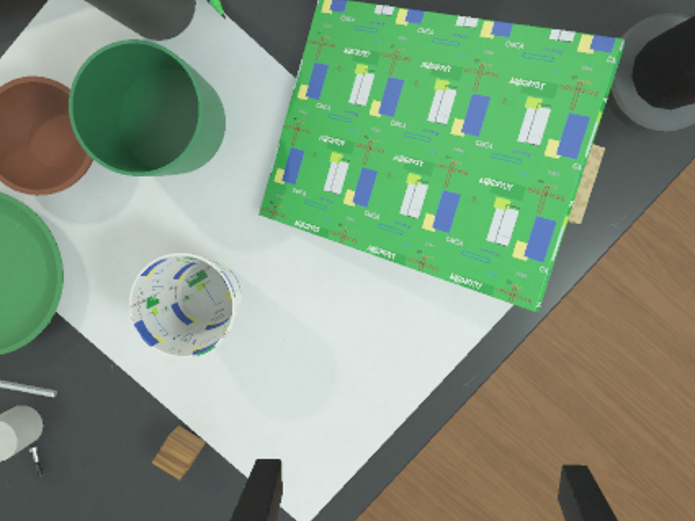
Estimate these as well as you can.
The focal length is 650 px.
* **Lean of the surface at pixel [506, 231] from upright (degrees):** 62 deg
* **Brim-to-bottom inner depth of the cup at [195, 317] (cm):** 7.1 cm
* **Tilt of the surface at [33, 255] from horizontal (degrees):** 1 deg
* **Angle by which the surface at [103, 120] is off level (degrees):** 86 deg
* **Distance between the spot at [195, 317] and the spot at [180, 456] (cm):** 11.3 cm
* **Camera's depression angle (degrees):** 83 deg
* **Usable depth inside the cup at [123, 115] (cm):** 6.7 cm
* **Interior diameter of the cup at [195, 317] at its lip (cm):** 7.3 cm
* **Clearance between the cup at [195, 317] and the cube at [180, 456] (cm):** 8.8 cm
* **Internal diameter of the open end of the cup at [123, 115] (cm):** 8.9 cm
